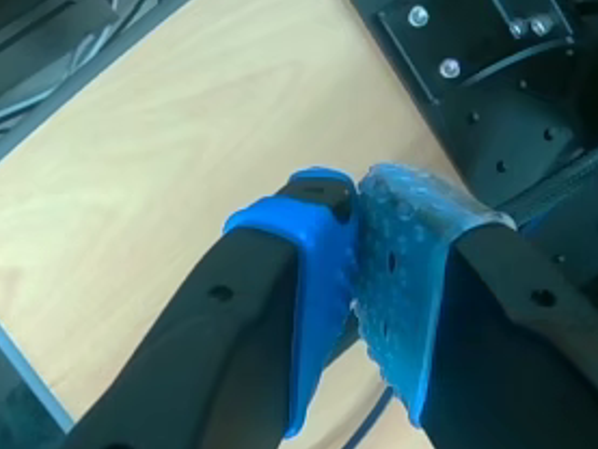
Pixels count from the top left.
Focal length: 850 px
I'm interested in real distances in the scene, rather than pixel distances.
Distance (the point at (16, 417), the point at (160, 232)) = 0.673 m.
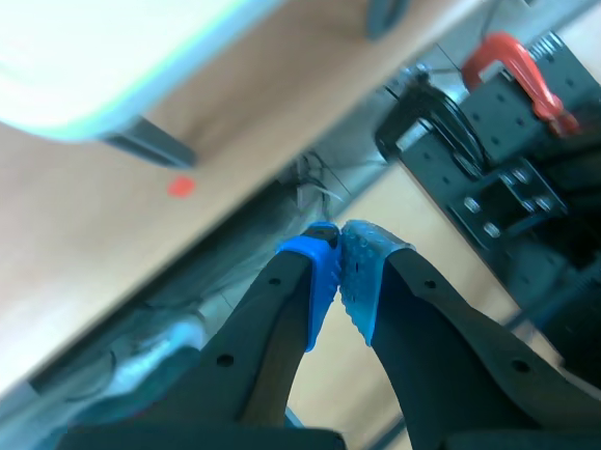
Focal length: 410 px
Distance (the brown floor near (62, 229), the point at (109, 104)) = 0.284 m.
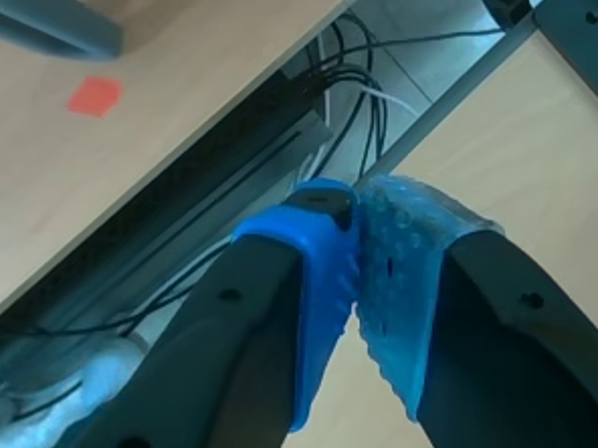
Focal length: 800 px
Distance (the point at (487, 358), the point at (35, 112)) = 0.364 m.
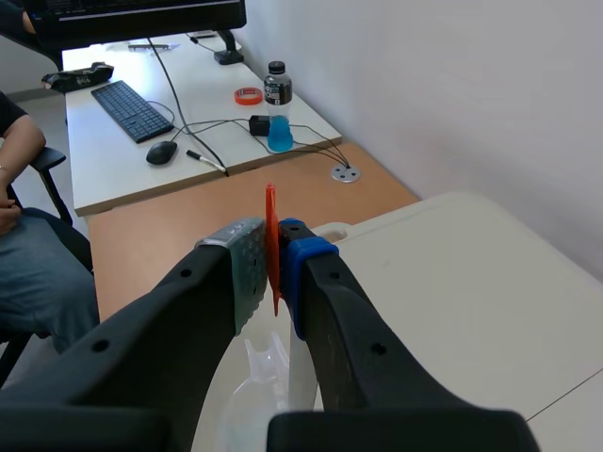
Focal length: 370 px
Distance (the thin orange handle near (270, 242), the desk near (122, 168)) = 0.945 m.
